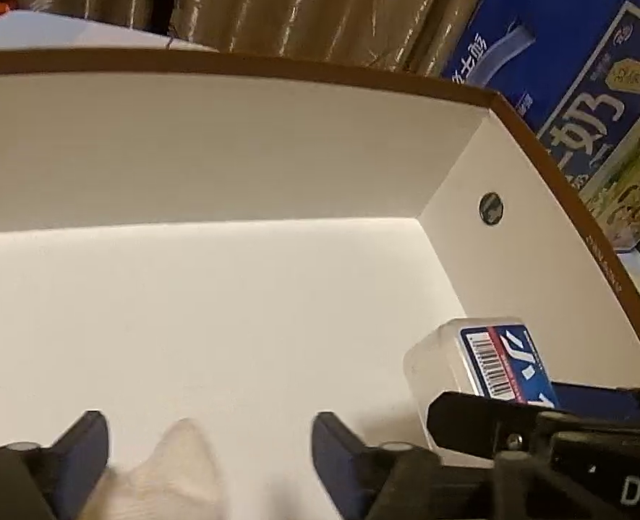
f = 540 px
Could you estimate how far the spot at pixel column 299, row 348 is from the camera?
28.6cm

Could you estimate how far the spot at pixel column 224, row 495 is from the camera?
22.2cm

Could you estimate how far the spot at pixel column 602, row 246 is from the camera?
25.6cm

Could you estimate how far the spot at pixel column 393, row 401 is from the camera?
28.8cm

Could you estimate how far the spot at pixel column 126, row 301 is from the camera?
26.3cm

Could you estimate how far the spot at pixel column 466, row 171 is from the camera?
34.2cm

